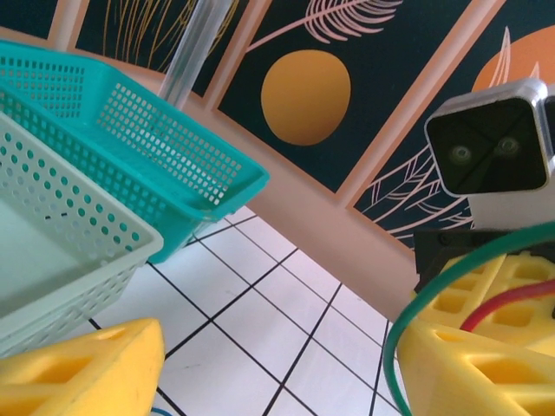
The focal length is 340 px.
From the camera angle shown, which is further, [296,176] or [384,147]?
[296,176]

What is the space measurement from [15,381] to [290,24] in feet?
2.280

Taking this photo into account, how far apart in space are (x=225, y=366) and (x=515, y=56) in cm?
59.4

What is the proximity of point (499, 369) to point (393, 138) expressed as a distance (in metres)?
0.576

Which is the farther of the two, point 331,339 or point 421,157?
point 421,157

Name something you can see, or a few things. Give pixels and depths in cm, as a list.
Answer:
- mint basket [52, 260]: 31.9 cm

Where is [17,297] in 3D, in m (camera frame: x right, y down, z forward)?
(-0.208, 0.071, 0.273)

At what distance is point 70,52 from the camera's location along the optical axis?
0.520m

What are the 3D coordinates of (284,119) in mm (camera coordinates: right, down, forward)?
(16, -178, 673)

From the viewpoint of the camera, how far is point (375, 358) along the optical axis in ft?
1.563

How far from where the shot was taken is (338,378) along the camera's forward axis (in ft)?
1.320

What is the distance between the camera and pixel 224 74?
0.706 meters

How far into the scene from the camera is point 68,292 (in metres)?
0.210

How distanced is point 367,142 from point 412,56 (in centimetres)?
15.7

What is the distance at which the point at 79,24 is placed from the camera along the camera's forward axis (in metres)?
0.506

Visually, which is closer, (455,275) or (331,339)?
(455,275)

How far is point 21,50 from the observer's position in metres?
0.427

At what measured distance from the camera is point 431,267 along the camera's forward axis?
14.6 centimetres
